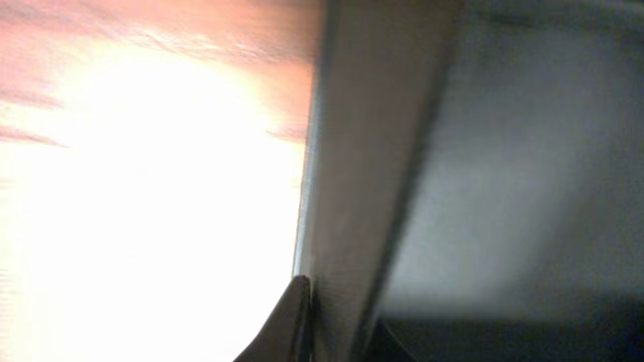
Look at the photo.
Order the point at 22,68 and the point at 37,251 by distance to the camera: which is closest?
The point at 22,68.
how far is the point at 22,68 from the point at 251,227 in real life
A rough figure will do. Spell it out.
Eighty-nine millimetres.
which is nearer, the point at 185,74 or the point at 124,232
The point at 185,74.
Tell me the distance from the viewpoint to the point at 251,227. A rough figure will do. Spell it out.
One hundred thirty-three millimetres.
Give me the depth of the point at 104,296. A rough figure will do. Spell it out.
One hundred forty-seven millimetres.
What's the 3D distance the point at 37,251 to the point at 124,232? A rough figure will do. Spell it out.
Thirty-eight millimetres.
